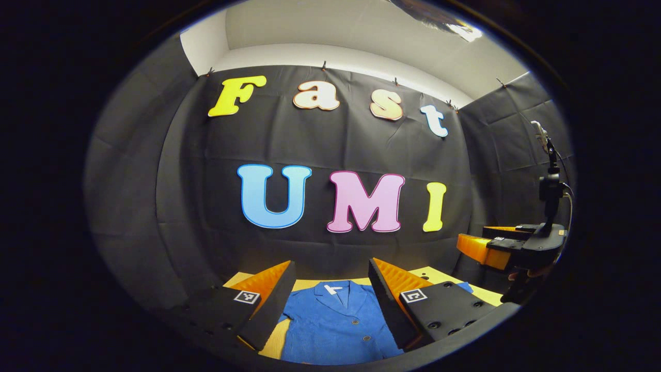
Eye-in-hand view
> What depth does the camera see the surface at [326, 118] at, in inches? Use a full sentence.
The range from the camera to the surface at [326, 118] is 27.1 in.
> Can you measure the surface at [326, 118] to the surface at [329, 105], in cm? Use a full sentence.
The vector from the surface at [326, 118] to the surface at [329, 105] has a length of 8.5 cm.
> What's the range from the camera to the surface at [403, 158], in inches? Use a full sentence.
The surface at [403, 158] has a depth from the camera of 28.2 in.
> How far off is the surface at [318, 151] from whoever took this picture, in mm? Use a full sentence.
The z-distance from the camera to the surface at [318, 151] is 687 mm.
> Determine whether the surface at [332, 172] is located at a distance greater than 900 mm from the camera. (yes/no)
no
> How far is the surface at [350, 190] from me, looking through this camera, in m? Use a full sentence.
From the viewpoint of this photo, the surface at [350, 190] is 0.694 m away.
